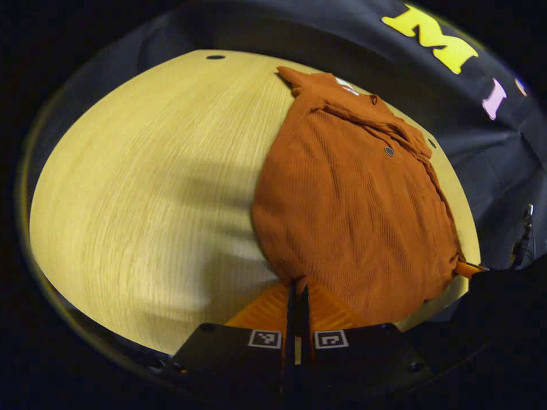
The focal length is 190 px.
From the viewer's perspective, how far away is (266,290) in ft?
0.43

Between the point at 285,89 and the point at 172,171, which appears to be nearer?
the point at 172,171

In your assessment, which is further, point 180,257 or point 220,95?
point 220,95

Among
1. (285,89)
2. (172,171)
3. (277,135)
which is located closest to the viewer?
(172,171)

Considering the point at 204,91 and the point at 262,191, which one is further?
the point at 204,91

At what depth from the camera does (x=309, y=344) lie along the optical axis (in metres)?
0.06

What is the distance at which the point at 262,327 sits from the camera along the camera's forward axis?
0.08m

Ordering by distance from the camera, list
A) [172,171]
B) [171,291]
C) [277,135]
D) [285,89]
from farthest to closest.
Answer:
[285,89], [277,135], [172,171], [171,291]

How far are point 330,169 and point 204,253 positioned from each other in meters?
0.16

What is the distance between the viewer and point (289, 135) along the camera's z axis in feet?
0.67

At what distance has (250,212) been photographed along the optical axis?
6.11 inches

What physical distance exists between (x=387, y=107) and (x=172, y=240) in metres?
0.59

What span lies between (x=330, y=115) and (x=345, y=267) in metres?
0.26

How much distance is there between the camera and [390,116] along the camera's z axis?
1.059ft

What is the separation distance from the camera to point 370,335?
53mm

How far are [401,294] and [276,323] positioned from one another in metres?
0.16

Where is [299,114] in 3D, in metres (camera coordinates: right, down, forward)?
(0.033, -0.146, 0.228)

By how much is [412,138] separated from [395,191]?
0.24 m

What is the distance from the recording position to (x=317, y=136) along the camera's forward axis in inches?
8.65

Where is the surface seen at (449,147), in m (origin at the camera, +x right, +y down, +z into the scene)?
(0.896, -0.363, 0.568)

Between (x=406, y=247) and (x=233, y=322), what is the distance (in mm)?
209

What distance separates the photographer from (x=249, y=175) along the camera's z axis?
171mm

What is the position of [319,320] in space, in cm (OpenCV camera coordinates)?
(2.3, 7.4, 8.0)
